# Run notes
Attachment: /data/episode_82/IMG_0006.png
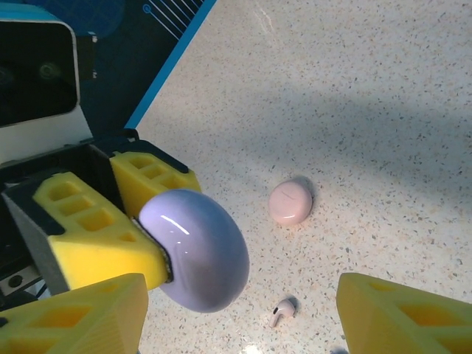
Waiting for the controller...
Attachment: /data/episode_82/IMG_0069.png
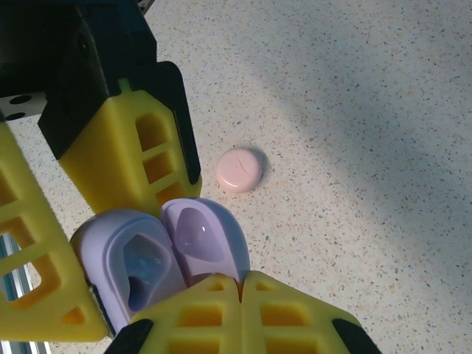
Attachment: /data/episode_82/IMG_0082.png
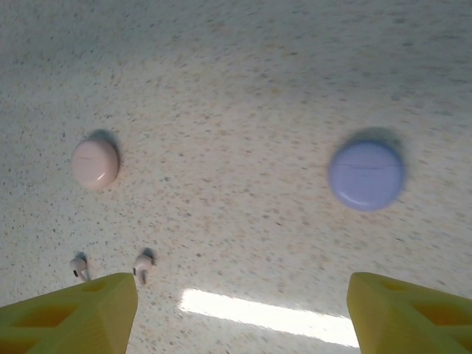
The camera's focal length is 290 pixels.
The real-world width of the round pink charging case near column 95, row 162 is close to 4.8 centimeters.
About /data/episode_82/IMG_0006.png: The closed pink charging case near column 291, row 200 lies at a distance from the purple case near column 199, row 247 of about 22.3 centimeters.
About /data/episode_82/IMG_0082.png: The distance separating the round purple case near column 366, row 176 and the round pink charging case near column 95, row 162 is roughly 23.2 centimeters.
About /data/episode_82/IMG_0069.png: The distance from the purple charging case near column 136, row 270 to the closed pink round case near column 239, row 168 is 23.0 centimeters.
